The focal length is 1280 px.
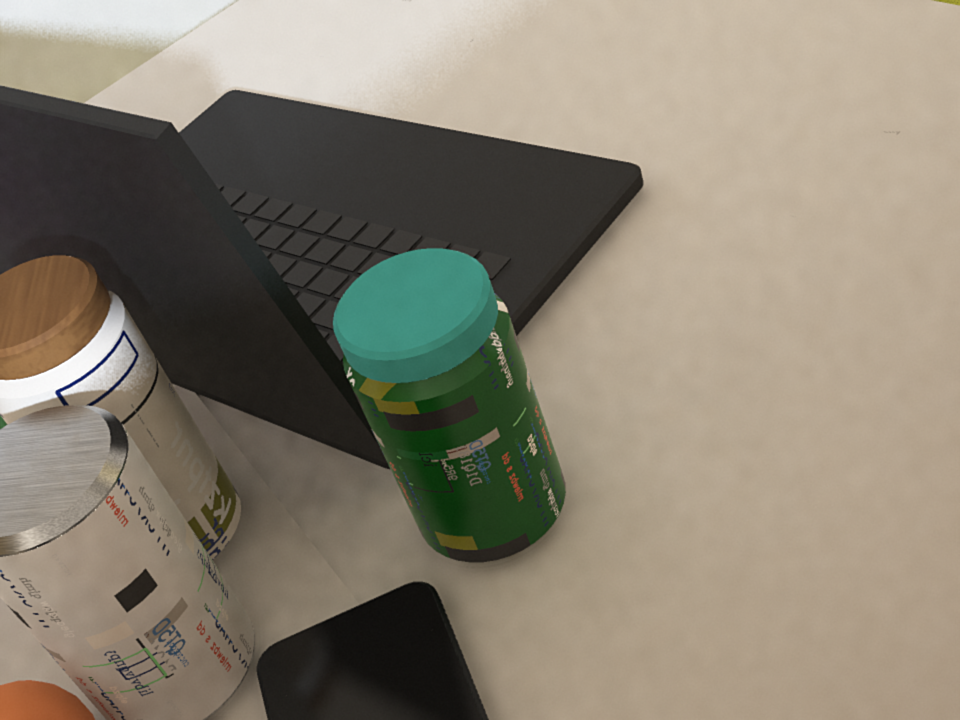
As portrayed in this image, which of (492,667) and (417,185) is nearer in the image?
(492,667)

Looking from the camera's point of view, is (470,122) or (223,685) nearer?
(223,685)

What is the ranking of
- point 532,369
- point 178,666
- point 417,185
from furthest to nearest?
point 417,185, point 532,369, point 178,666

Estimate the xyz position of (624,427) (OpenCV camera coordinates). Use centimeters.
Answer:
(6.1, 2.9, 54.3)

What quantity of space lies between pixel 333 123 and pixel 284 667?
0.38m

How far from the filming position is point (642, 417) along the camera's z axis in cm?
54.5

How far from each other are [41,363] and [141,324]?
13.0 centimetres

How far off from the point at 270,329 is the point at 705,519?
18.3cm

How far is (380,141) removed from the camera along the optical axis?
0.73 meters

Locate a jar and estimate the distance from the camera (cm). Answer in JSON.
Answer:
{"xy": [451, 403], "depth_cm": 44.5}

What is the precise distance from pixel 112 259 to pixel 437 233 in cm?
18.1

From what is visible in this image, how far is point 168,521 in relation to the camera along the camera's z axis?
17.72 inches

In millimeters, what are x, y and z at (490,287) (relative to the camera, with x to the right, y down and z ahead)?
(4, -25, 449)

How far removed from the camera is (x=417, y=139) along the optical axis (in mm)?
725

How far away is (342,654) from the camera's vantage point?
484 millimetres

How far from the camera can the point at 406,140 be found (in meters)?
0.73

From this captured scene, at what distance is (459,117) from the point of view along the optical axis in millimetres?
757

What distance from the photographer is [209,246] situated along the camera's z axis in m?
0.46
